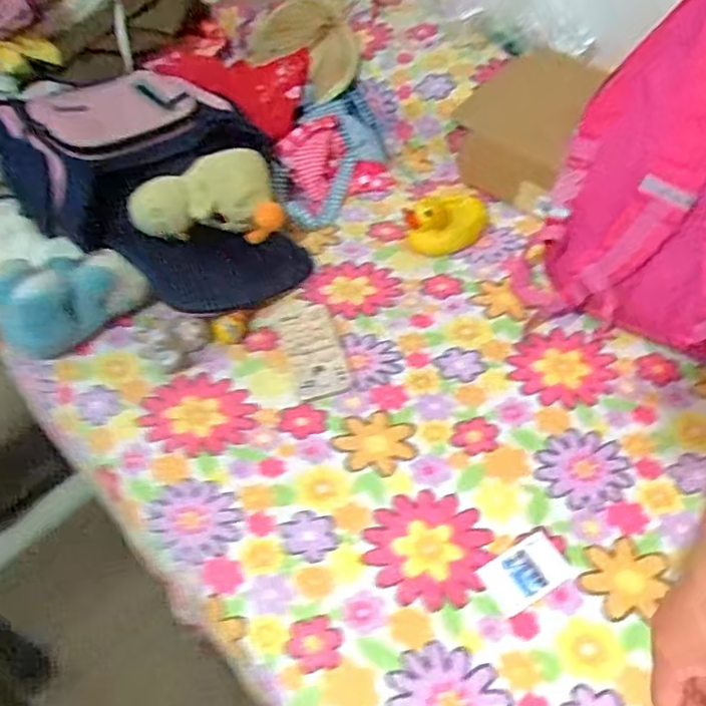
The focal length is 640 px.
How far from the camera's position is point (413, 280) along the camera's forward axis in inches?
37.77

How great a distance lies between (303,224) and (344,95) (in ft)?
1.052

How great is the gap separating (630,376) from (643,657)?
34.3 cm

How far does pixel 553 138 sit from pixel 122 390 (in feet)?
2.735

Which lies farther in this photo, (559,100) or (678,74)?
(559,100)

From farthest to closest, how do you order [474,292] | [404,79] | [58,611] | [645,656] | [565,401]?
[404,79] > [58,611] > [474,292] > [565,401] > [645,656]

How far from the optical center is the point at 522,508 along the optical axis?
0.726 meters

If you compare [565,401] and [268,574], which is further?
[565,401]

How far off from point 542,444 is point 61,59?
1.152 meters

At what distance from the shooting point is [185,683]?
3.463 ft

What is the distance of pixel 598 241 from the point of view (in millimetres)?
818

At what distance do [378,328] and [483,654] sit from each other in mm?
437

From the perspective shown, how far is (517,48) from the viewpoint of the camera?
114.1 cm

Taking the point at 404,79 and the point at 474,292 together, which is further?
the point at 404,79

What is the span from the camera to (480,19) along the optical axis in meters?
1.159

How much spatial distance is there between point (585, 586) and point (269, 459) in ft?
1.252

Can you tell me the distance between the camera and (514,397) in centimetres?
81.5

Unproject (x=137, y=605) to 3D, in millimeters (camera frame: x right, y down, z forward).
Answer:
(-365, 428, 1083)

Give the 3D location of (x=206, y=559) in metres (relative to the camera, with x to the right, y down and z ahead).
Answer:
(-0.167, 0.234, 0.723)

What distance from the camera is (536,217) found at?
101.2 cm

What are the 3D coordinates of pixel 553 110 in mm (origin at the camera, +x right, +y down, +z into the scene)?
(353, -427, 1124)

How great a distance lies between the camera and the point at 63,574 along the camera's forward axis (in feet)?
3.478

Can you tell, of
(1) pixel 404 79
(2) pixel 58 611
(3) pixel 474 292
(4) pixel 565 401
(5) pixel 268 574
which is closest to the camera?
(5) pixel 268 574
